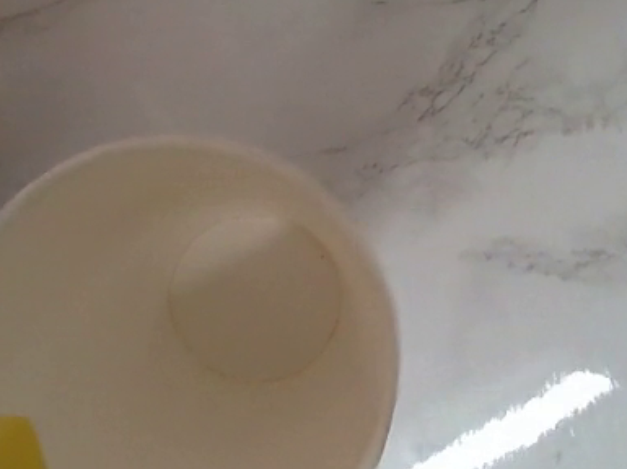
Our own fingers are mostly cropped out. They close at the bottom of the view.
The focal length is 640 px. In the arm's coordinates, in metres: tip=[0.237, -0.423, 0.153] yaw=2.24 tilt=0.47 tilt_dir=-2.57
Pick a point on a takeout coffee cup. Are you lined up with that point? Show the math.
Takeout coffee cup: pixel (176, 359)
Spot straight below the gripper: (352, 399)
Error right in the image ≈ -0.059 m
Error up in the image ≈ -0.011 m, after correcting for the viewing angle (in raw pixels, the point is above the landing spot)
Image right, in the arm's axes = (cos(yaw), sin(yaw)) = (cos(2.24), sin(2.24)) = (-0.620, 0.784)
Image up, in the arm's axes = (-sin(yaw), cos(yaw)) = (-0.784, -0.620)
Move = error right · image right + error up · image up = -0.059 · (-0.620, 0.784) + (-0.011) · (-0.784, -0.620) = (0.045, -0.039) m
New position = tip + move = (0.237, -0.423) + (0.045, -0.039) = (0.282, -0.462) m
Distance to move = √(0.045² + (-0.039)²) = 0.060 m
Lined up (within 0.02 m)? 0.060 ≥ 0.02, so no
